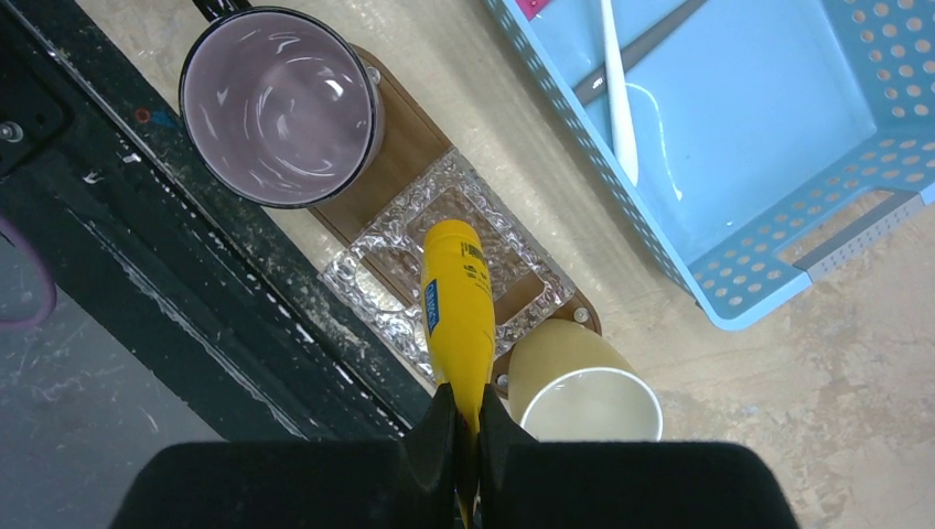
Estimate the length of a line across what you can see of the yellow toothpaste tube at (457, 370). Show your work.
True span ≈ 1.8 cm
Opposite edges: (435, 373), (492, 367)
Apparent span = √((492 − 435)² + (373 − 367)²) = 57 px
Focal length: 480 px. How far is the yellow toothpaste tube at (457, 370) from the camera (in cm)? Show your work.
Depth = focal length × true span / apparent span = 480 × 1.8 / 57 = 15.2 cm
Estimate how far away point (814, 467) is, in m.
0.441
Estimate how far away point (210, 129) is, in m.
0.230
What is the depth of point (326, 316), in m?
0.371
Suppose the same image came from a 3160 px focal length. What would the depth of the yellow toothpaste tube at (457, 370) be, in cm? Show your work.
Depth = focal length × true span / apparent span = 3160 × 1.8 / 57 = 99.8 cm
